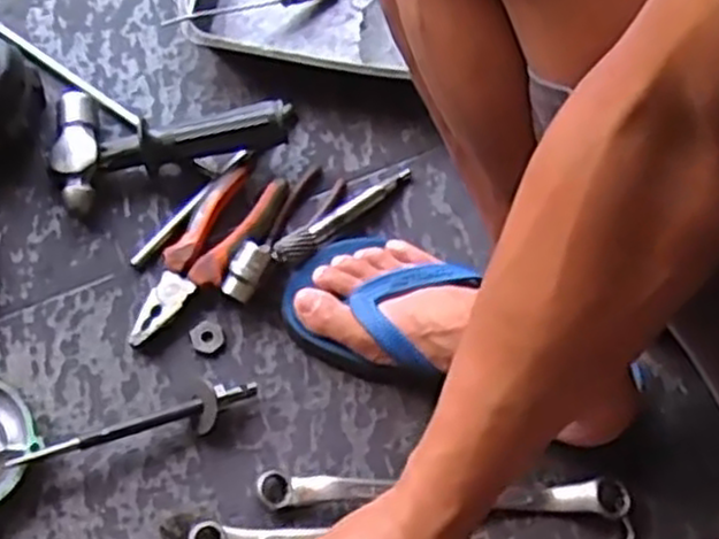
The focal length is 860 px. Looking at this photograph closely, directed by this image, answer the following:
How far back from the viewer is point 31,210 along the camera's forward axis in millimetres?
666

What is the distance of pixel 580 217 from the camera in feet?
1.247

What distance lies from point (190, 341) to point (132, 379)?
0.165 feet

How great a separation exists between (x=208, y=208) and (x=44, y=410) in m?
0.195

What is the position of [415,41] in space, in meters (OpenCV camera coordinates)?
(0.029, -0.118, 0.442)

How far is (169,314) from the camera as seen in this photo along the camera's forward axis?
0.632m

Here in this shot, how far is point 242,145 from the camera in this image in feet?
2.219

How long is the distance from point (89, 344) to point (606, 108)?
1.384 feet

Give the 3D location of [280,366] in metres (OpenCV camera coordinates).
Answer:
(-0.060, 0.072, 0.642)

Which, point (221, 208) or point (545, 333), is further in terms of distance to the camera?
point (221, 208)

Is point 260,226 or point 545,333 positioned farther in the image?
point 260,226

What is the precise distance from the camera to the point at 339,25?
0.773 m

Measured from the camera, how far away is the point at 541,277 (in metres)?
0.394

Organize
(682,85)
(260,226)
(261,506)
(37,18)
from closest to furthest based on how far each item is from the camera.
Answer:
(682,85) < (261,506) < (260,226) < (37,18)

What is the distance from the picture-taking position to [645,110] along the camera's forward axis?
35.5 cm

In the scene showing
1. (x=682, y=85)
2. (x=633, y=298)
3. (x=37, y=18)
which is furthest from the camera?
(x=37, y=18)

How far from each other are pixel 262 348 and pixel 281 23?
31.2 cm

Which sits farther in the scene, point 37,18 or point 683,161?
point 37,18

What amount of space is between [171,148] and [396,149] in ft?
0.625

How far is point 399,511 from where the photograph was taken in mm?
466

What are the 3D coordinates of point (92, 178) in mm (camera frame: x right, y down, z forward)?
(-213, -72, 663)

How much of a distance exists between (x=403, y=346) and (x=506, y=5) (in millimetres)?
275

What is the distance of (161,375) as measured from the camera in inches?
24.68
